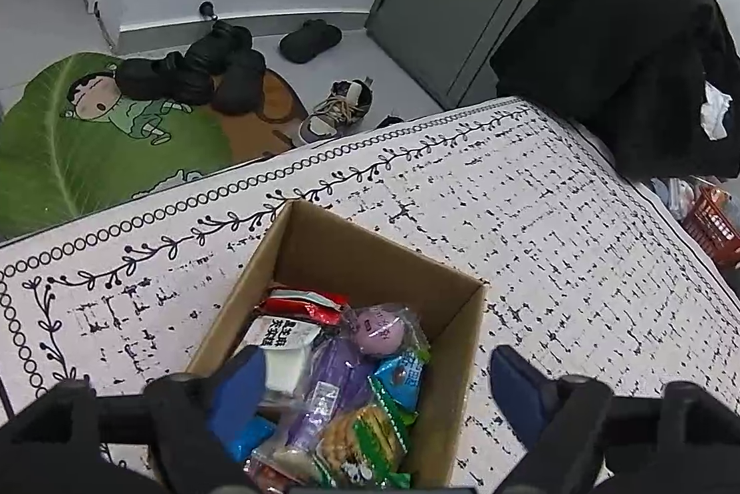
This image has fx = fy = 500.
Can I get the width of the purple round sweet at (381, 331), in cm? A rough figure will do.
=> Roughly 3 cm.
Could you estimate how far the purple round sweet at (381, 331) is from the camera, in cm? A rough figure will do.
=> The camera is 33 cm from the purple round sweet at (381, 331).
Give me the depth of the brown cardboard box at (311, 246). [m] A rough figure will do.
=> I'd say 0.36 m.
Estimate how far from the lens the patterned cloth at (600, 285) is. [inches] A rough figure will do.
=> That's 21 in.
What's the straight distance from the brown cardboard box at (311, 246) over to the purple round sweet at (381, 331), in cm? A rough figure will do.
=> About 8 cm apart.
